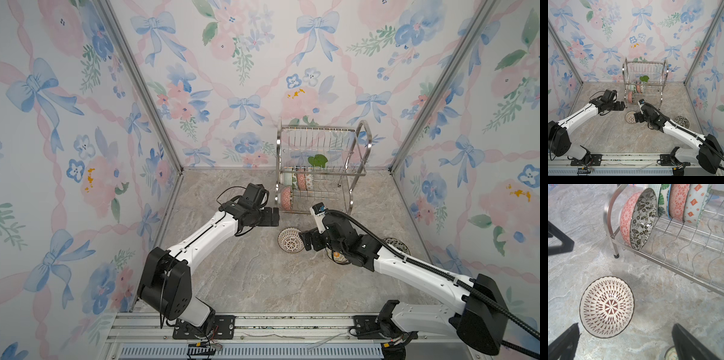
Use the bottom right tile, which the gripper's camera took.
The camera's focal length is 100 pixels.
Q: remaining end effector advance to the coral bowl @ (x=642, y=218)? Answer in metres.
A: Looks like 0.233 metres.
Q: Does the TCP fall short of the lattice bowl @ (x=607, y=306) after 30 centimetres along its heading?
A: no
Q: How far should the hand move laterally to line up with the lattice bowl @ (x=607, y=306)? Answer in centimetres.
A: Best guess: 4.5 centimetres to the left.
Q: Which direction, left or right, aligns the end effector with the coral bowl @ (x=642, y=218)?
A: The coral bowl @ (x=642, y=218)? right.
